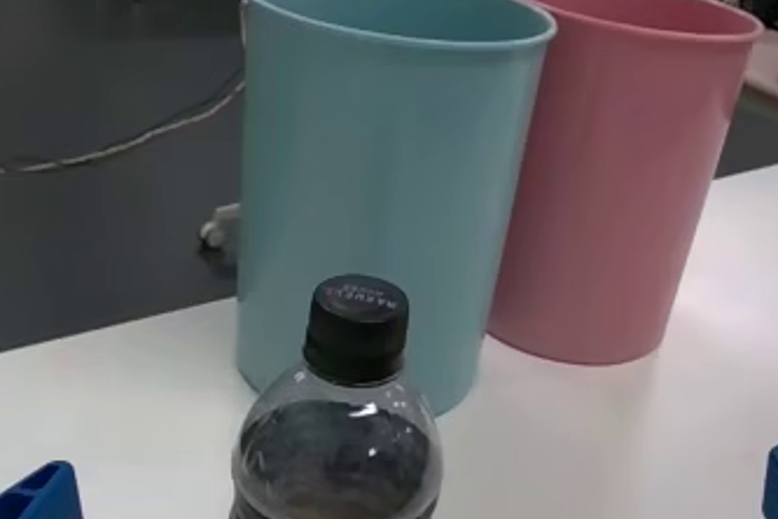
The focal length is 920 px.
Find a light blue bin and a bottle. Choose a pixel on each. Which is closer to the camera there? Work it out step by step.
Light blue bin: at (393, 127), depth ~ 42.8 cm
Bottle: at (339, 485), depth ~ 27.7 cm
Depths: 27.7 < 42.8
Answer: bottle
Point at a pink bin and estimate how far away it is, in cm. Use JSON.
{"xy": [631, 115], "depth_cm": 51.8}
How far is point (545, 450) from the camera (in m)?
0.51
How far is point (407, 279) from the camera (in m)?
0.47
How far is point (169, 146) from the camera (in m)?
3.05
